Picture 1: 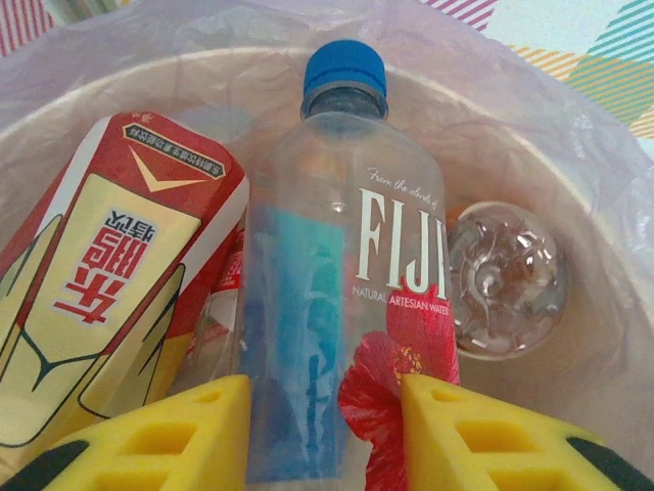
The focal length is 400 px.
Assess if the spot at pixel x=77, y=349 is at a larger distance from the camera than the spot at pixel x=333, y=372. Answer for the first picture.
yes
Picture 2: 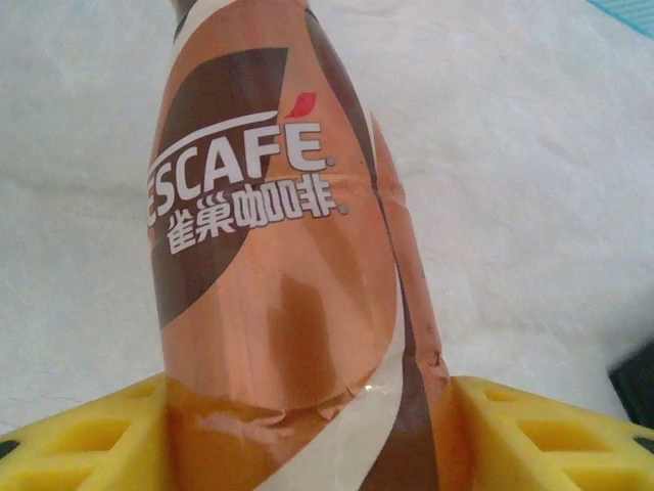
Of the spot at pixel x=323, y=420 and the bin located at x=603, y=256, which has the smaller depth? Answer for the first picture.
spot at pixel x=323, y=420
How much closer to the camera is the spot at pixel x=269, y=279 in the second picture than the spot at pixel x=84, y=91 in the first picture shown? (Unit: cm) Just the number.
8.1
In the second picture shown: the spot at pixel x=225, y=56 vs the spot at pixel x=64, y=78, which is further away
spot at pixel x=64, y=78
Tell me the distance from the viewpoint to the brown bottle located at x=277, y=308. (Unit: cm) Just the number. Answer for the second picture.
6.3
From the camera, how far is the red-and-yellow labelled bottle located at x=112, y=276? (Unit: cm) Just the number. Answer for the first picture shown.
11.4
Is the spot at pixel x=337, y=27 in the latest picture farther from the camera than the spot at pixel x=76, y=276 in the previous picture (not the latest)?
yes
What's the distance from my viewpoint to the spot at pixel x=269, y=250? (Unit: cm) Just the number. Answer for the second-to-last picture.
9.8
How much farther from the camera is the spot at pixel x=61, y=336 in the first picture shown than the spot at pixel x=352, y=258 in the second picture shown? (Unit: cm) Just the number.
3.9
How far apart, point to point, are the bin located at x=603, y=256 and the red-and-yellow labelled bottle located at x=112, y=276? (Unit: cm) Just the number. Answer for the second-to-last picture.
15.4
